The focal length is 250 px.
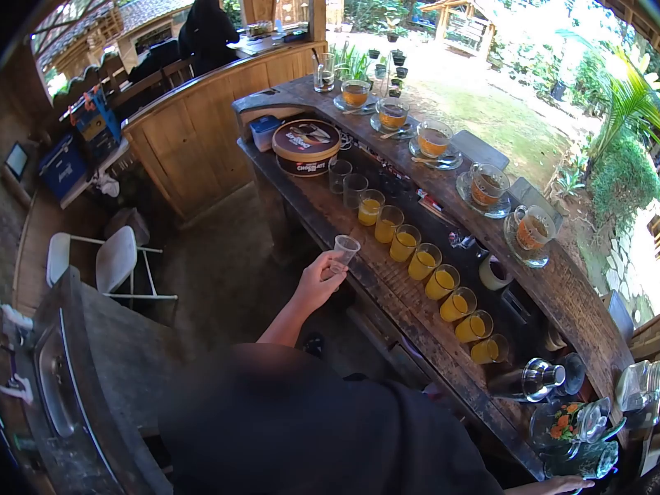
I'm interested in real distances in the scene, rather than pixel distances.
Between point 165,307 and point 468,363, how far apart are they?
1.70 meters

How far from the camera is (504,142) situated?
3.01 meters

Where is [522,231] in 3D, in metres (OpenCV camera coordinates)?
(0.391, -0.036, 0.410)

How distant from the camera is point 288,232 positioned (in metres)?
1.35

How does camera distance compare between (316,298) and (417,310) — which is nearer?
(316,298)

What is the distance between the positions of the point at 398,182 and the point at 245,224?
132.7 cm

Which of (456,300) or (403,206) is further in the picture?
(403,206)

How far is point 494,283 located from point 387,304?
0.29m

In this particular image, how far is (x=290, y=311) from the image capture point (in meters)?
0.43

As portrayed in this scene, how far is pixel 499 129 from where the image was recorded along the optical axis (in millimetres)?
3271

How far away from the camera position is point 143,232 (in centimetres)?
168.1

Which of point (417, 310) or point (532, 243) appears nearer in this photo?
point (532, 243)

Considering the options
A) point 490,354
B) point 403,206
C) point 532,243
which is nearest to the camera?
point 532,243

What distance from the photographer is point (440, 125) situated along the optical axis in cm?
53.6

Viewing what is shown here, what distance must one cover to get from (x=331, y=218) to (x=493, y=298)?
46.2 centimetres

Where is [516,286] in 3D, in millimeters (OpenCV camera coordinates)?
(466, 96, 507)

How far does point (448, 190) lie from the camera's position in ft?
1.68

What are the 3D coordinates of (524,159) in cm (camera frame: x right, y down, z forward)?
(285.5, -134.8, 279.1)

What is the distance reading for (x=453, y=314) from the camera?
49.3cm

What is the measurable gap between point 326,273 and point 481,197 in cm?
36.3

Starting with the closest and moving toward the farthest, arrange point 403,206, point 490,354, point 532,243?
point 532,243, point 490,354, point 403,206

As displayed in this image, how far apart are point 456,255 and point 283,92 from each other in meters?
0.76

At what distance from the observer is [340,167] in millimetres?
763
